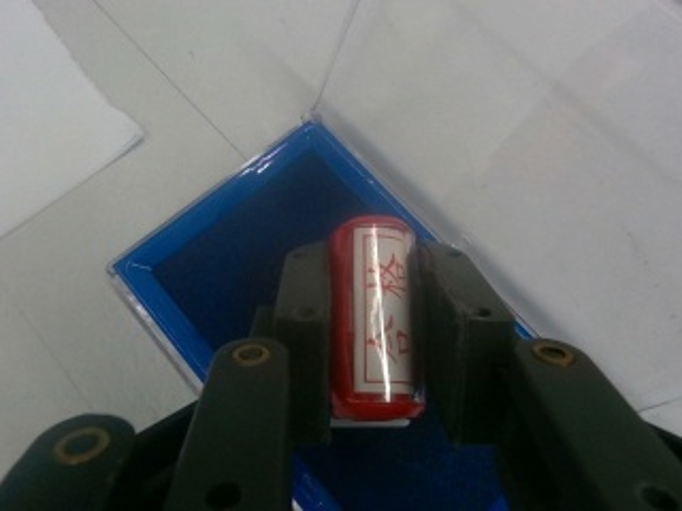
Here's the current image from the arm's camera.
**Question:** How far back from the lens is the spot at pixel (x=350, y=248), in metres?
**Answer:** about 0.095 metres

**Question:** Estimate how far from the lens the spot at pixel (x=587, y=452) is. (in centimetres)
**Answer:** about 5.2 centimetres

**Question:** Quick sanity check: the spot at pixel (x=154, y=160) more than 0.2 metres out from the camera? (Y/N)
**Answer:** N

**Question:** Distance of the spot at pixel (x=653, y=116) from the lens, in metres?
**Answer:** about 0.189 metres

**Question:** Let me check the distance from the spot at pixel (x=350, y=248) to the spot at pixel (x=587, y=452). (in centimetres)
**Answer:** about 5.5 centimetres

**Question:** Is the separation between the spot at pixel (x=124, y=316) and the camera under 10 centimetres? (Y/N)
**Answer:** N

